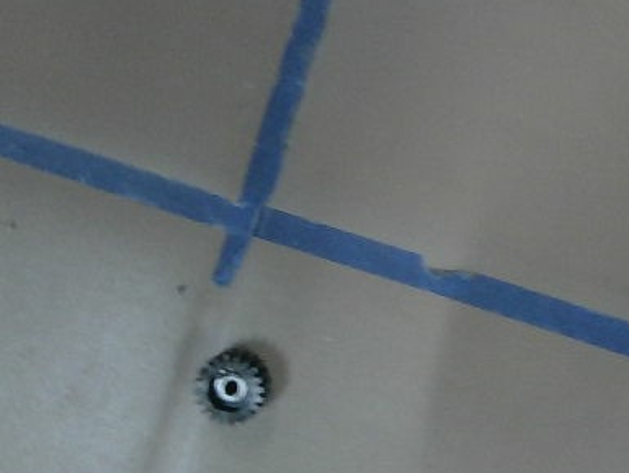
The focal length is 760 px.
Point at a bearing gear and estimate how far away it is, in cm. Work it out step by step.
Pixel: (232, 382)
Edges: (200, 403), (267, 369)
Size in the image = sqrt((267 - 200)^2 + (403 - 369)^2) = 75 px
Real size ≈ 2.4 cm
Depth = focal length * real size / size in the image = 760 * 2.4 / 75 = 24.3 cm
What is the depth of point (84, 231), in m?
0.238
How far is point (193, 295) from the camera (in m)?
0.237
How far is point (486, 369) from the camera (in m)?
0.232
